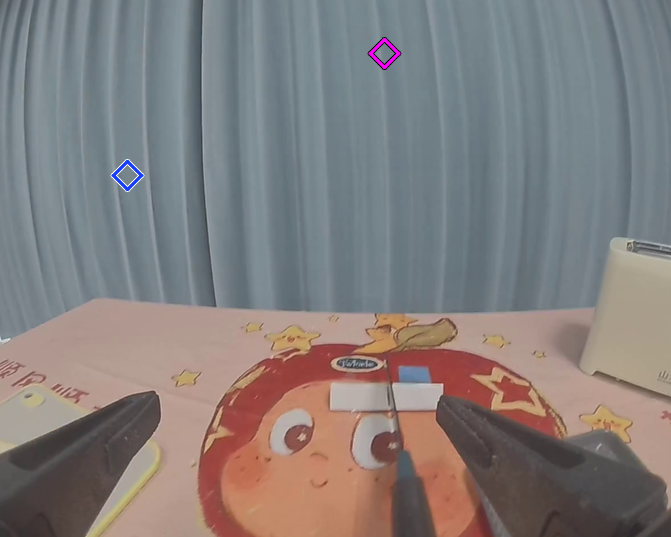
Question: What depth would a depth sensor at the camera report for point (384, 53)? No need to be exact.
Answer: 0.83 metres

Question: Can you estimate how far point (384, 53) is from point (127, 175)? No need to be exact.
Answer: 1.11 metres

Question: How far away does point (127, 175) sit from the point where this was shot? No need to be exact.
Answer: 1.03 metres

